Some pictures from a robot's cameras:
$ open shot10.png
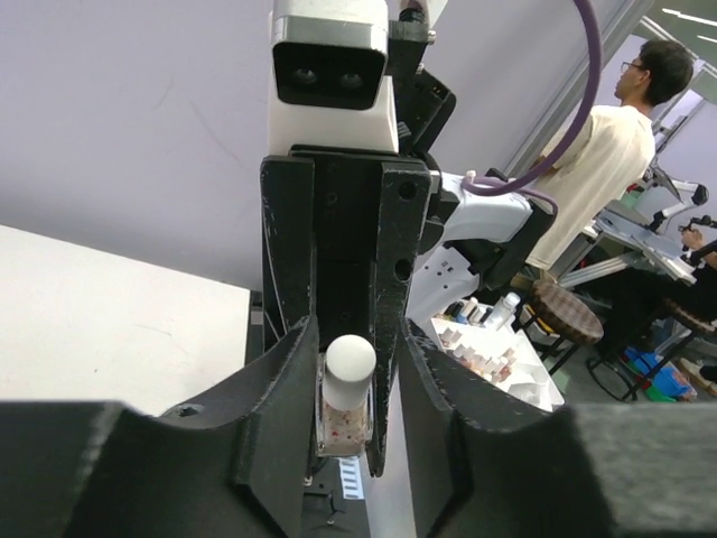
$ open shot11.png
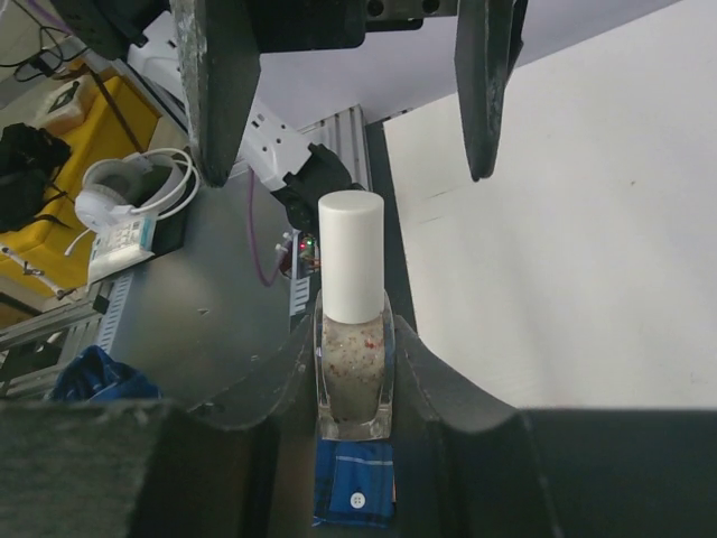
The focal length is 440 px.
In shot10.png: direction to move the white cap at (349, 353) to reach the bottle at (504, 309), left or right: right
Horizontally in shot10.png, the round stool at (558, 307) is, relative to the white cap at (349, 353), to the right.
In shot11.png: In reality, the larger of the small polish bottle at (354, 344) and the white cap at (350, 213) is the small polish bottle.
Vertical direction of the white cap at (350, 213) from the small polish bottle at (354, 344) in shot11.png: up
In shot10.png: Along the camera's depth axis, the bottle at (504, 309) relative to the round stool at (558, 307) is closer.
